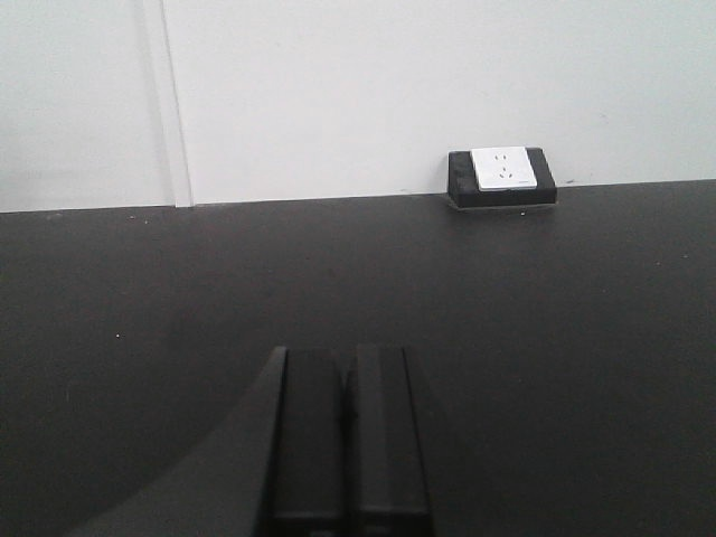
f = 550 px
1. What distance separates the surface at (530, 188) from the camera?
81.6 centimeters.
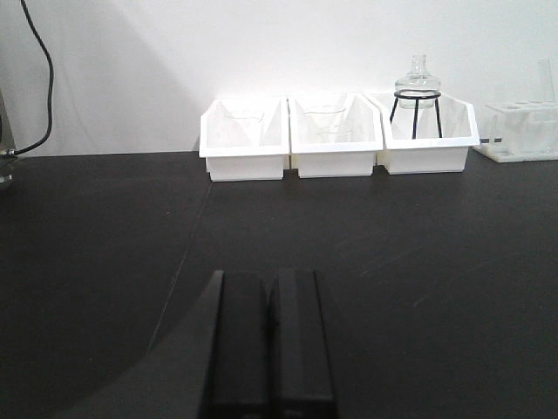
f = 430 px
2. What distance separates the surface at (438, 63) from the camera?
88.1 centimeters.
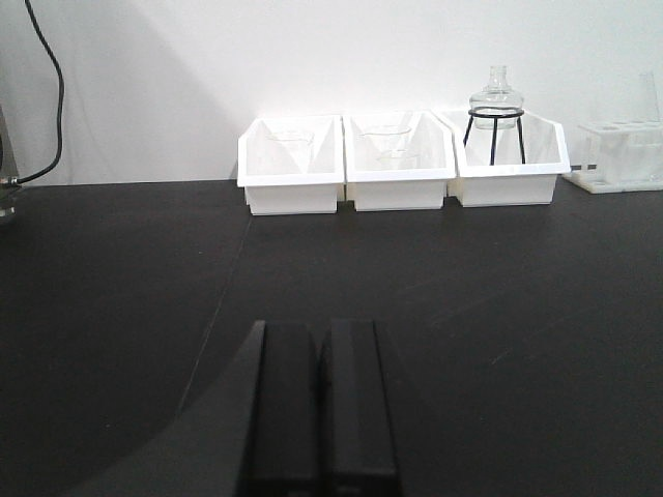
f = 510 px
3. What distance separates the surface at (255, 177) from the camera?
71.9 centimeters.
